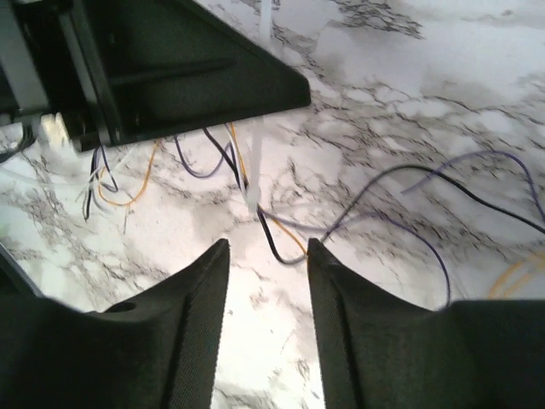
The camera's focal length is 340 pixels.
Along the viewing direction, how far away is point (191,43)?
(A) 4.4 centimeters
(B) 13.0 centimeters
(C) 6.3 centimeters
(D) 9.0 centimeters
B
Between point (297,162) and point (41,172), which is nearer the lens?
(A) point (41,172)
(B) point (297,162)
B
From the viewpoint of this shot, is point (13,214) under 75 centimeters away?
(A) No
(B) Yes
B
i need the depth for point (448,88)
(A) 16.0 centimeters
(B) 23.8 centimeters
B
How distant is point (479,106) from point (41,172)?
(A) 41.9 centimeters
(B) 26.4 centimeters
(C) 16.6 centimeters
A
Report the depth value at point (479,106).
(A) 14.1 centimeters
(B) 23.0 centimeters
B
